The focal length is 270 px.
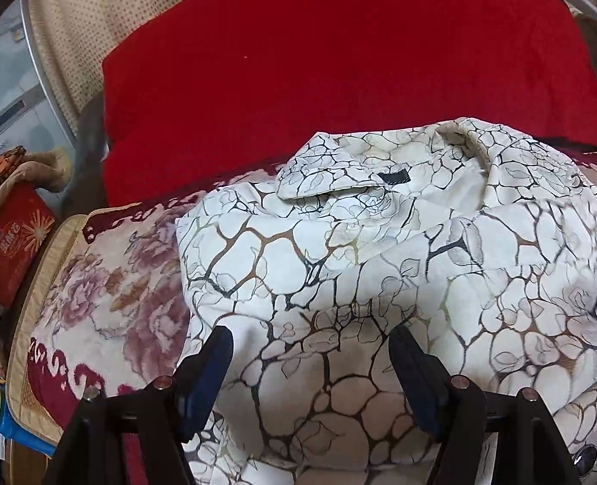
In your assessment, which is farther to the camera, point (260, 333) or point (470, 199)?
point (470, 199)

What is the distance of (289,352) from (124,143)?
0.701m

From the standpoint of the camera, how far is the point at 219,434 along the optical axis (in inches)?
4.73

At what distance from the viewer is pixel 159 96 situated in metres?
0.504

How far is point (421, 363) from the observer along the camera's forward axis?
8.1 cm

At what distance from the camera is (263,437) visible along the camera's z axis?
103 mm

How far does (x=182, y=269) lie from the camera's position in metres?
0.212

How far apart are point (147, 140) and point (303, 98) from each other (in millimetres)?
382

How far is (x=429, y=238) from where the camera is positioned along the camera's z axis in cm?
14.9

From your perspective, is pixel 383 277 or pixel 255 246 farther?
pixel 255 246

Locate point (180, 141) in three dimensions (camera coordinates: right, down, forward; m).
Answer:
(-0.256, -0.221, 0.501)

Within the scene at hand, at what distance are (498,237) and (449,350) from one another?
0.259 ft

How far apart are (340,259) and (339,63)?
405 millimetres

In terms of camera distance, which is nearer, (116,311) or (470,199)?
(470,199)

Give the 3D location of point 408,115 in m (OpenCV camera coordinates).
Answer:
(0.187, -0.223, 0.392)

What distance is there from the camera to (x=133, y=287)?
0.953 feet

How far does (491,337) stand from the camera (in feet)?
0.319

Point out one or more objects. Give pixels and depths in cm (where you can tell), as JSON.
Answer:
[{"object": "garment", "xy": [353, 265]}, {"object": "red blanket", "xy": [330, 60], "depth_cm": 40.6}, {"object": "floral blanket", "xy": [107, 291], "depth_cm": 30.6}]
